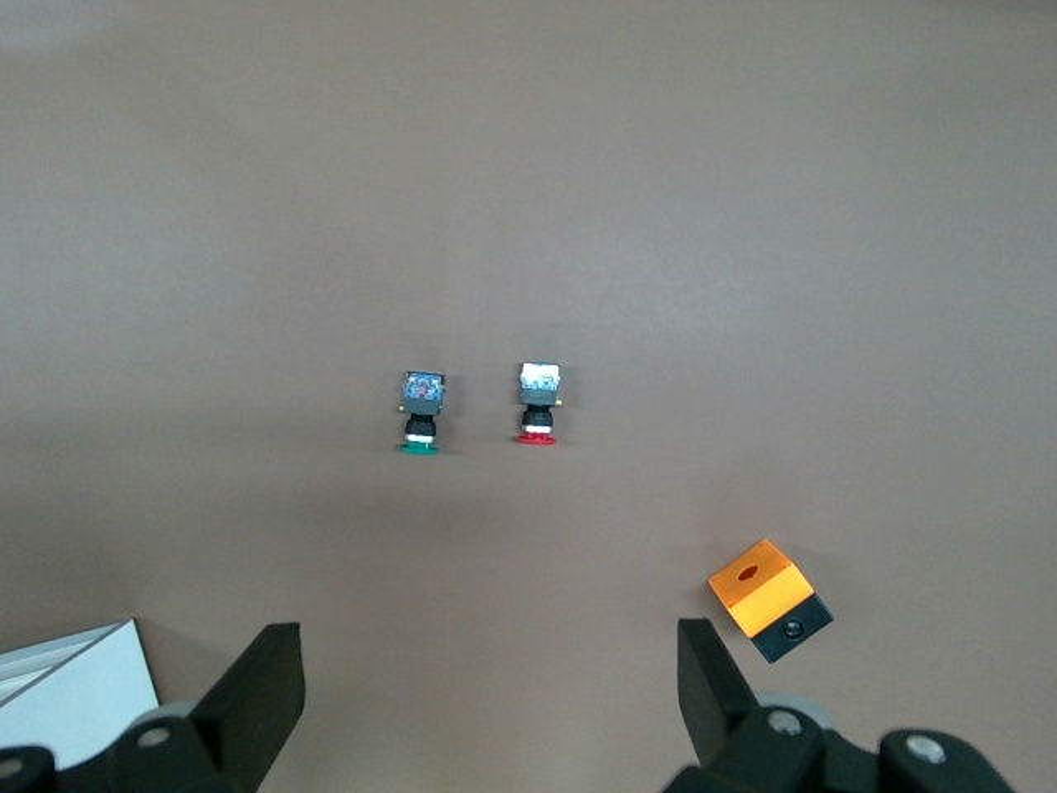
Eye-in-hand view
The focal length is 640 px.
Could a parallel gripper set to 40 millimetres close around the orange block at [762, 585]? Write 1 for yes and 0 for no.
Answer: 0
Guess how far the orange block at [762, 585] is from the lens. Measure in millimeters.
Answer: 565
